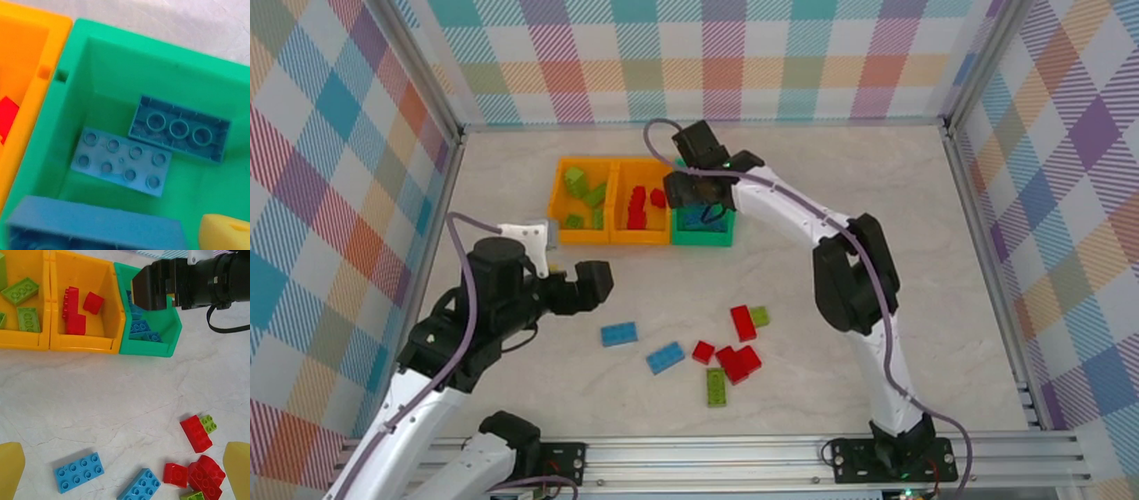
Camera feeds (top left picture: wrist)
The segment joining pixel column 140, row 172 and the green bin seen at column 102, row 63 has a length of 2.9 inches.
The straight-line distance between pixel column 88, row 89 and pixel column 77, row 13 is 3.7 inches.
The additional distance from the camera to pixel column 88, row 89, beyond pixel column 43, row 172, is 2.0 inches.
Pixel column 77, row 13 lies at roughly 9.0 inches from the camera.
